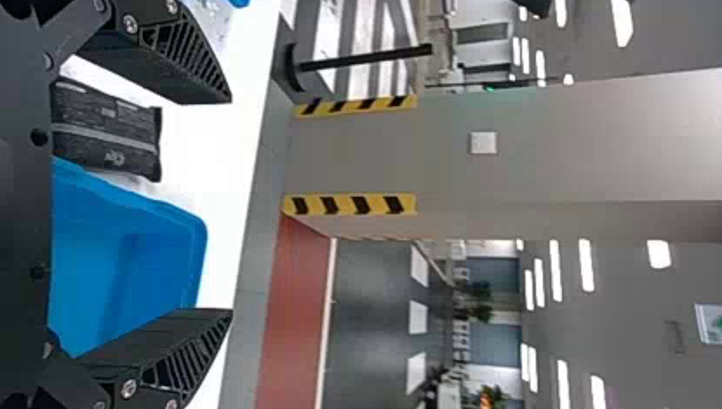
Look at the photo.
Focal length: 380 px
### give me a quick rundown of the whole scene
The view is turned sideways, with dark gripper fingers at the left edge over a white surface holding a blue bin and a dark packet. Beyond it is a large indoor space with a grey pillar, grey and red flooring, and rows of bright ceiling lights. Some plants are visible in the background.

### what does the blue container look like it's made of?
It looks like smooth molded plastic.

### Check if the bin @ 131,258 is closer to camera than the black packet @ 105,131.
No.

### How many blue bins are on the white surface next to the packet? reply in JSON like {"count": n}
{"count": 1}

